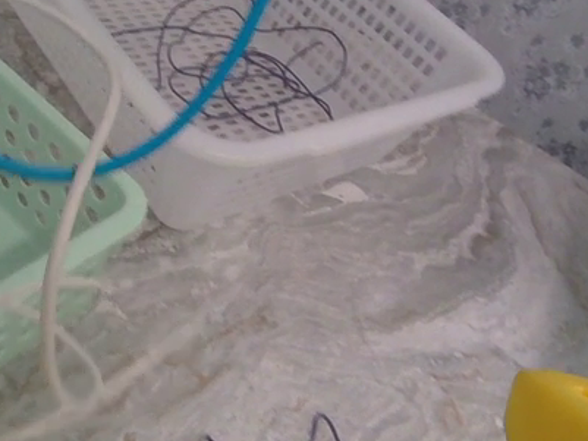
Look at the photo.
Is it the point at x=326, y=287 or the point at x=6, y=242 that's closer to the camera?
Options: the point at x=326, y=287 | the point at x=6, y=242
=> the point at x=6, y=242
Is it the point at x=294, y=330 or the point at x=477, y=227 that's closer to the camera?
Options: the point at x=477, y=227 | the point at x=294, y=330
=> the point at x=294, y=330
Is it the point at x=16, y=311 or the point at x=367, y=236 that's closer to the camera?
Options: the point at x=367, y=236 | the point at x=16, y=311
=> the point at x=16, y=311
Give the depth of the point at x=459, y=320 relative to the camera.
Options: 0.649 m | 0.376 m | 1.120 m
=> 0.376 m
